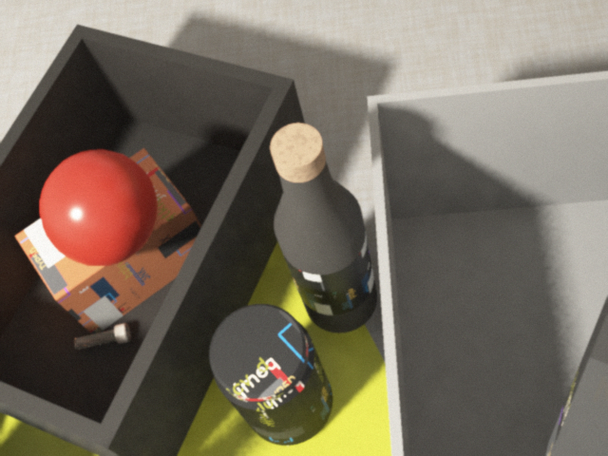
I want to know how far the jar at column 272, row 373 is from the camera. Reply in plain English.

Its depth is about 52.8cm.

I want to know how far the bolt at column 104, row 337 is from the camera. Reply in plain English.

Its depth is about 68.3cm.

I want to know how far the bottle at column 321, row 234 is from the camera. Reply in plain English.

Its depth is about 53.3cm.

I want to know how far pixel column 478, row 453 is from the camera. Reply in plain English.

Its depth is about 60.9cm.

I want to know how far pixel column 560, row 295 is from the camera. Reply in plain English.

Its depth is about 65.4cm.

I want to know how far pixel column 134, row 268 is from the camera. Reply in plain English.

Its depth is about 66.2cm.

